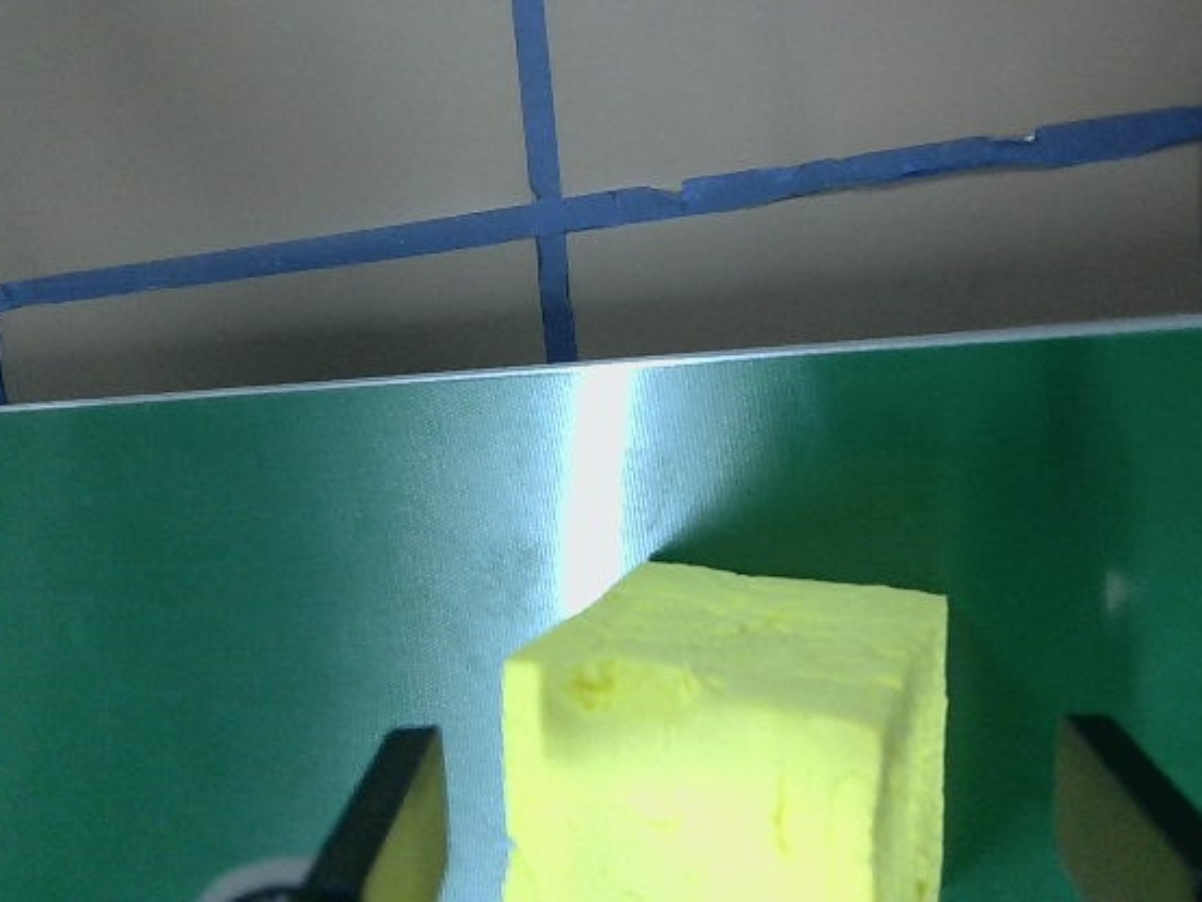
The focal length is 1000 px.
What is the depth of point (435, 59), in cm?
29.7
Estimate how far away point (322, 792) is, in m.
0.246
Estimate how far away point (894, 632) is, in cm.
16.8
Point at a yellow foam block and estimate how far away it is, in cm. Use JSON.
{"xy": [723, 738], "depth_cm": 14.2}
